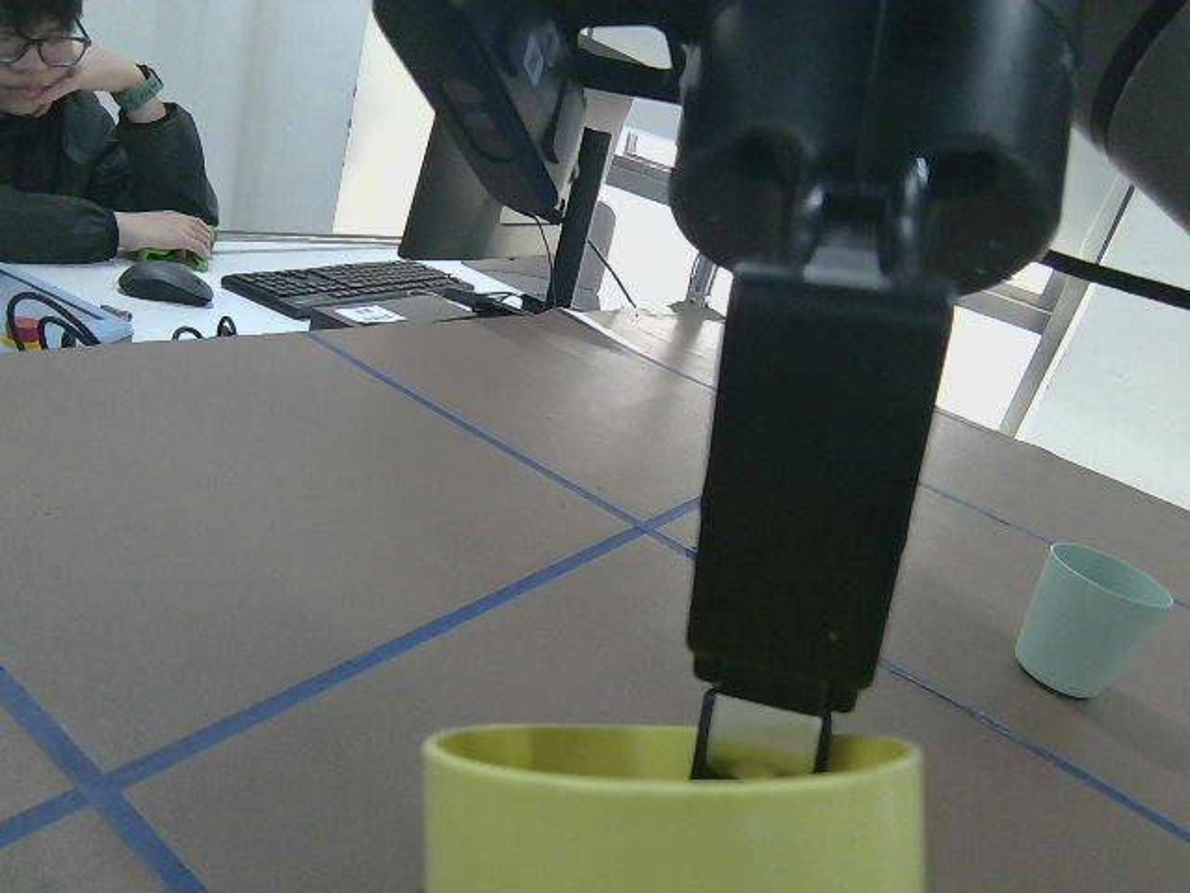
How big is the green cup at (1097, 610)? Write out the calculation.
Real size ≈ 10.1 cm
Opposite edges: (1067, 695), (1117, 558)
Size in pixels = √((1117 − 1067)² + (695 − 558)²) = 146 px
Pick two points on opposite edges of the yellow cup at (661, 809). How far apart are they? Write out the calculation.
Real size ≈ 7.3 cm
Opposite edges: (426, 809), (923, 809)
Size in pixels = 923 − 426 = 497 px
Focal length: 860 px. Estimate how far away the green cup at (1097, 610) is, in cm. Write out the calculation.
Distance = focal length × real size / size in pixels = 860 × 10.1 / 146 = 59.5 cm
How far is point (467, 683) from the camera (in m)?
0.429
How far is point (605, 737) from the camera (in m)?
0.165
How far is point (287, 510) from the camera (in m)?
0.529
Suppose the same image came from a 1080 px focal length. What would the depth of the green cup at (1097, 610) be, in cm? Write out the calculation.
Distance = focal length × real size / size in pixels = 1080 × 10.1 / 146 = 74.7 cm
